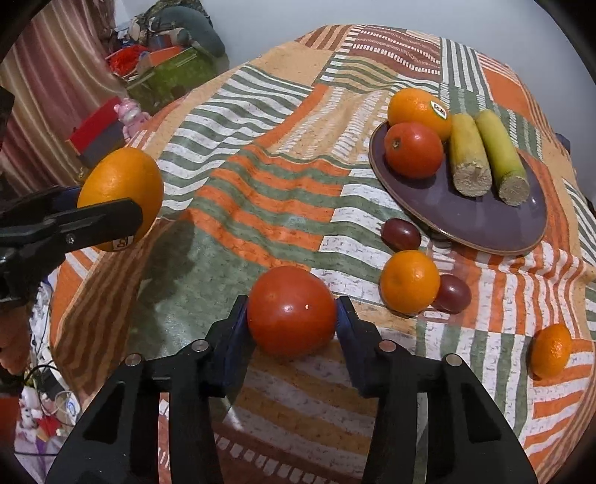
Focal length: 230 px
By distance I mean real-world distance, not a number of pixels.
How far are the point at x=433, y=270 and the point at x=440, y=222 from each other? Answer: About 5.7 cm.
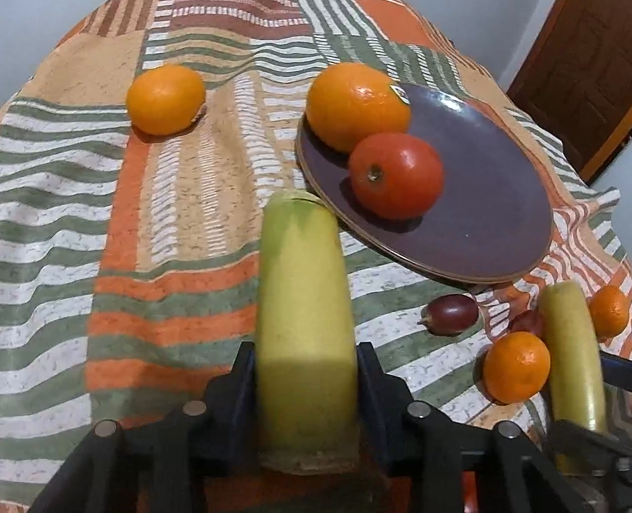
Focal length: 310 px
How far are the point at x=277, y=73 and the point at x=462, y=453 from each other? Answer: About 30.9 cm.
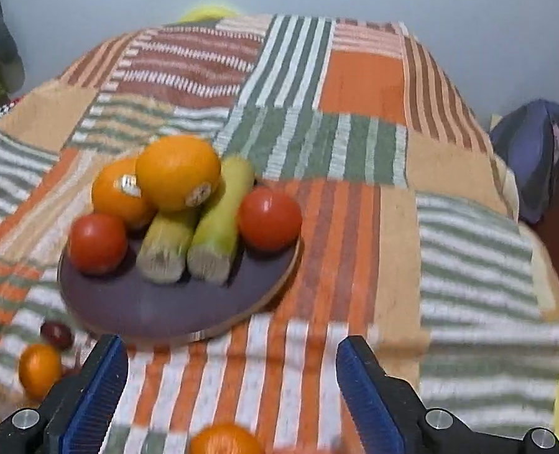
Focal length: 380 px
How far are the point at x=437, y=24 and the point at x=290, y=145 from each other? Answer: About 110.1 cm.
